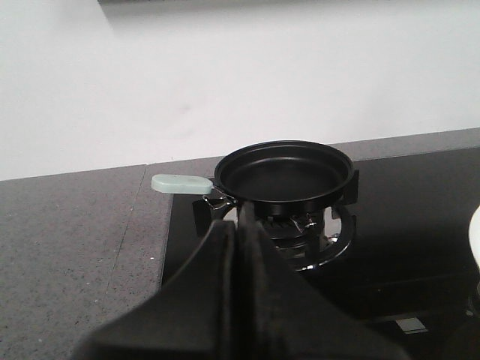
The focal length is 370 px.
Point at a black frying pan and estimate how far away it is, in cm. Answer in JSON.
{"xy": [289, 178], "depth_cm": 47.3}
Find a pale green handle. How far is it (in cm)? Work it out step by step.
Pixel: (169, 184)
Endpoints: (151, 183), (213, 186)
Span in the image = √((213 - 151)² + (186 - 183)²) = 62 px
Actual span ≈ 6.3 cm
Distance from the camera = focal length · actual span / span in the image = 370 · 6.3 / 62 = 37.6 cm
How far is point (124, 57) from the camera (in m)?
0.63
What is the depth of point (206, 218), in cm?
43.7
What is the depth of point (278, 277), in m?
0.08
